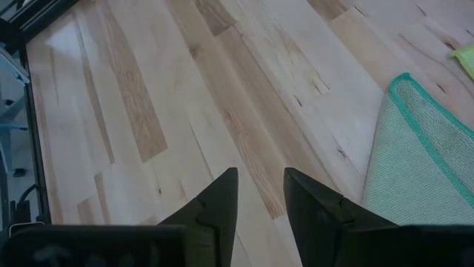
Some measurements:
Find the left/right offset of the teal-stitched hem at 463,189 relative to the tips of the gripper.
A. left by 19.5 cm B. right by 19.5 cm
B
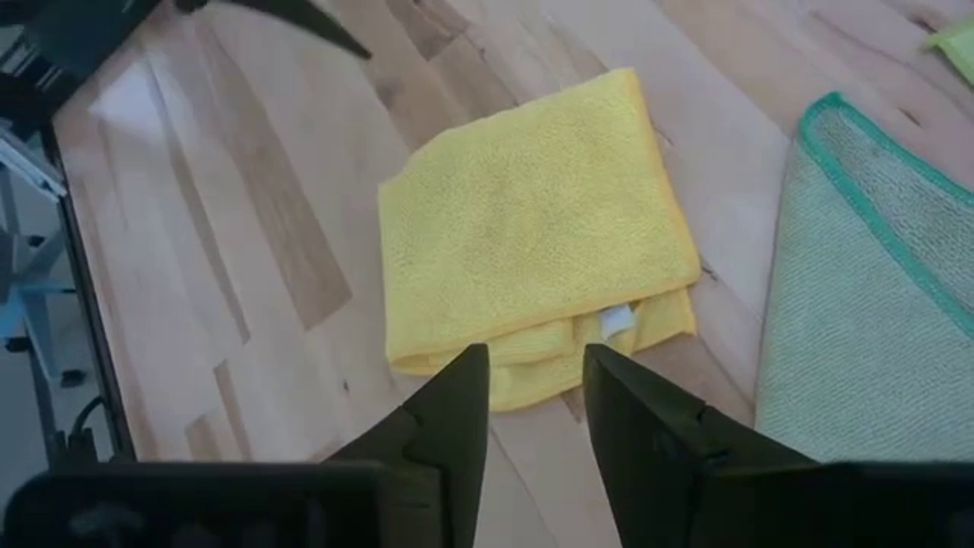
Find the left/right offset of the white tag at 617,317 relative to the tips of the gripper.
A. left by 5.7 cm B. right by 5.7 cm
B
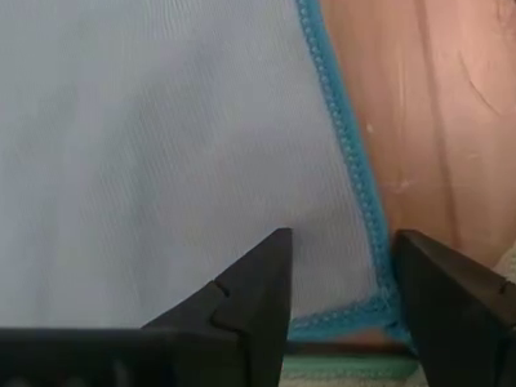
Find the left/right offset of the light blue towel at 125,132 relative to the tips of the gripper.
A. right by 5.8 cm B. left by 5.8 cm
B
